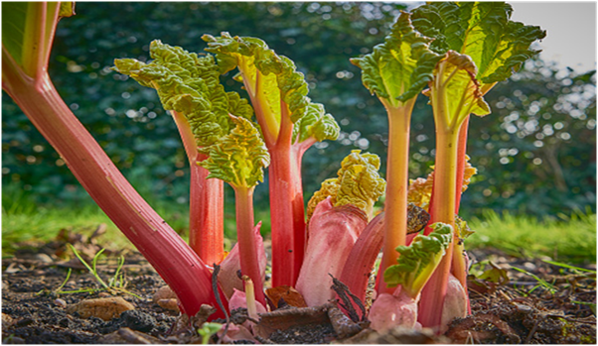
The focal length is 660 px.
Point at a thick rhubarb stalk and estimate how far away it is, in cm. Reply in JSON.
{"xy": [280, 185], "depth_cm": 58.4}
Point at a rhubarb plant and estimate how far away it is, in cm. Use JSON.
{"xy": [398, 101], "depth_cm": 49.9}
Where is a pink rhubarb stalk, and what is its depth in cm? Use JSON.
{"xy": [395, 184], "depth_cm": 50.3}
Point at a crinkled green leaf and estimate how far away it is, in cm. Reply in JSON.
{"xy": [189, 89], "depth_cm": 56.7}
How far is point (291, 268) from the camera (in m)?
0.59
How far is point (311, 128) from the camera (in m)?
0.63
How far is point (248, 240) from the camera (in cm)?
54.9
